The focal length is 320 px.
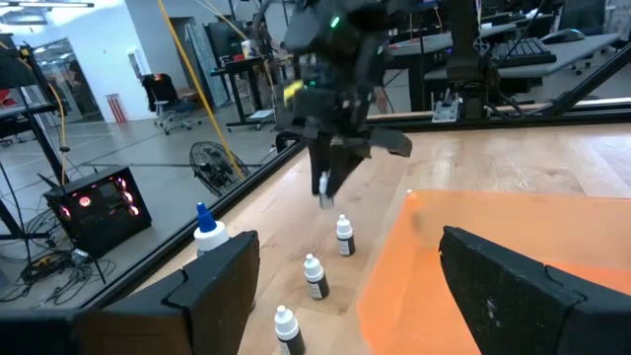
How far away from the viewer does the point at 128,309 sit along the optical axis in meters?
0.057

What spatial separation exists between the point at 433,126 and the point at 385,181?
0.263 meters

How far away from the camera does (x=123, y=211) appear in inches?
89.24

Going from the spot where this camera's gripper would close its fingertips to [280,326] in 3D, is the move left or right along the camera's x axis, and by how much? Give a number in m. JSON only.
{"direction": "left", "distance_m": 0.039}

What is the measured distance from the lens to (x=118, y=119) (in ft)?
17.943

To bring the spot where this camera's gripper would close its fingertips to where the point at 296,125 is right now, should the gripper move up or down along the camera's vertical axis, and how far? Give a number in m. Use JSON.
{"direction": "up", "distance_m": 0.092}

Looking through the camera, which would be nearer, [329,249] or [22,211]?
[329,249]

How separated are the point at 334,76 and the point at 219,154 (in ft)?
6.447

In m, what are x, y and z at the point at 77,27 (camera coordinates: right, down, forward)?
(-3.699, -2.362, 4.856)

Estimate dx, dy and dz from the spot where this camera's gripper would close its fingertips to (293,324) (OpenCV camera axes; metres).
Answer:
(-0.030, 0.094, 0.140)

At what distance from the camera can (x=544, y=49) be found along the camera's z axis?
0.876 m

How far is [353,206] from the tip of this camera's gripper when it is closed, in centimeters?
35.9

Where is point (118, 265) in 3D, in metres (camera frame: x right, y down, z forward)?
(-1.229, 0.524, 1.953)

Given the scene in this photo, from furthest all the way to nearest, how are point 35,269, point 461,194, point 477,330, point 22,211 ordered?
point 22,211 → point 35,269 → point 461,194 → point 477,330

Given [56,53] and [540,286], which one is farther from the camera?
[56,53]

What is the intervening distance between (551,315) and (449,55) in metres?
0.677

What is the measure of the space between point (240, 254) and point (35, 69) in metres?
2.503

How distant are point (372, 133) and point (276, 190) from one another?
254 mm

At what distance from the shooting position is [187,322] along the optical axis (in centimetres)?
6.0

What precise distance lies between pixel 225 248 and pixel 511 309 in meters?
0.073

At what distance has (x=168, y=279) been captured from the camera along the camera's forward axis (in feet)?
0.229

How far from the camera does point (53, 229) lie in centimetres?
234.9

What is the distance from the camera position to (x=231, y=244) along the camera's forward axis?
0.092m

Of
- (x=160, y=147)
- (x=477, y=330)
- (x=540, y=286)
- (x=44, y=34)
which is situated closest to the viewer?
(x=540, y=286)

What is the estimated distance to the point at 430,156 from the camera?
583mm

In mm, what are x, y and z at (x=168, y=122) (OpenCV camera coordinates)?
(-2553, -988, 5410)
